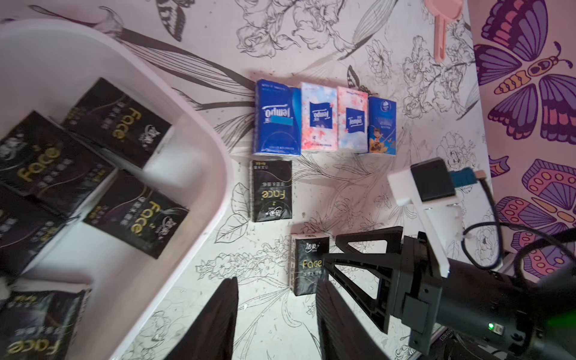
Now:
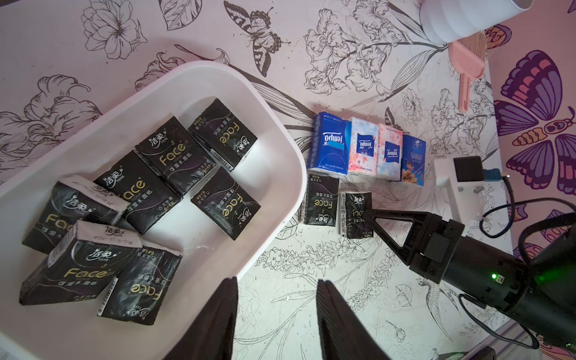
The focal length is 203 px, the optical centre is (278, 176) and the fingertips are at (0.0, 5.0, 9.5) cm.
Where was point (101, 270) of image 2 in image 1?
out of view
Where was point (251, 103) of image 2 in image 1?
[143, 81]
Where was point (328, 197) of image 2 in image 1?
[278, 186]
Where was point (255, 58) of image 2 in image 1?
[161, 16]
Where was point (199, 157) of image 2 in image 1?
[85, 162]
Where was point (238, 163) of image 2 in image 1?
[147, 161]
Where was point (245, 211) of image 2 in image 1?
[166, 222]
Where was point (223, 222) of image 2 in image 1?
[136, 240]
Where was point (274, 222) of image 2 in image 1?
[197, 234]
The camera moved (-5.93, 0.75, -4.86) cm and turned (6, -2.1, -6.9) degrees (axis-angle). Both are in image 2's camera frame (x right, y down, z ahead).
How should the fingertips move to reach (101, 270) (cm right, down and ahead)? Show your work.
Match in image 1: out of view, so can't triangulate
Depth: about 16.3 cm
Right of the camera: about -14.2 cm
Down from the camera: about 7.1 cm
Offset = (right, down, depth) - fingertips = (-14.2, 7.1, 16.3) - (0.0, 5.0, 9.5) = (-14.2, 2.1, 6.8) cm
Would the fingertips close on that exact spot? no
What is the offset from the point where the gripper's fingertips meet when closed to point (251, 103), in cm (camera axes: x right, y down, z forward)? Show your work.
Match in image 1: (143, 81)
Lens distortion: small
Corrected for the turn = (143, 81) rotated by (-6, 2.1, 6.9) degrees = (169, 94)
Parallax in x = 169 - 251 = -82 px
Pixels from centre = 169 - 278 = -109 px
Depth = (focal length * move right - pixels from centre * move ahead) / parallax = (203 * (-5.93) - (-109) * (-4.86)) / (-82) = (-1203.79 - 529.74) / (-82) = -1733.53 / (-82) = 21.1 cm
Right of the camera: about -2.8 cm
Down from the camera: about -7.2 cm
Offset = (right, down, depth) - fingertips = (-2.8, -7.2, 21.1) - (0.0, 5.0, 9.5) = (-2.8, -12.2, 11.6) cm
Would the fingertips close on that exact spot? no
